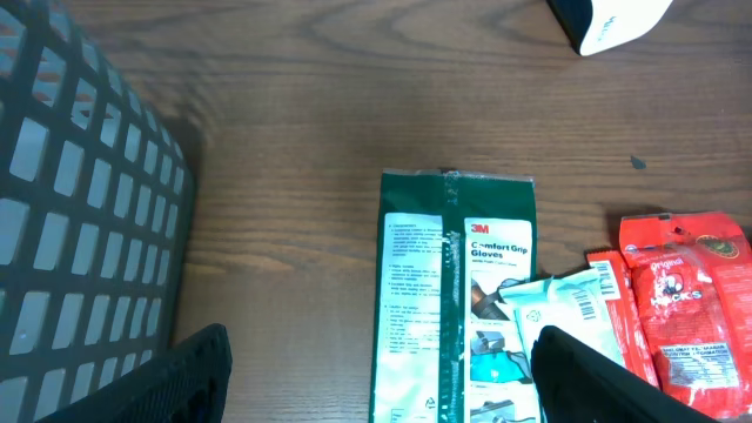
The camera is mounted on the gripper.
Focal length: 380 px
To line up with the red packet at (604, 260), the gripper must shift right.
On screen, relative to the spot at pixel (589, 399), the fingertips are higher.
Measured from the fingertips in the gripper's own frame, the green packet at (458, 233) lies 69 mm to the right, 89 mm down and 217 mm forward.
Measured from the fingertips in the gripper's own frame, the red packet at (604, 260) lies 192 mm to the right, 106 mm down and 200 mm forward.
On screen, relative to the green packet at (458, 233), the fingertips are lower.
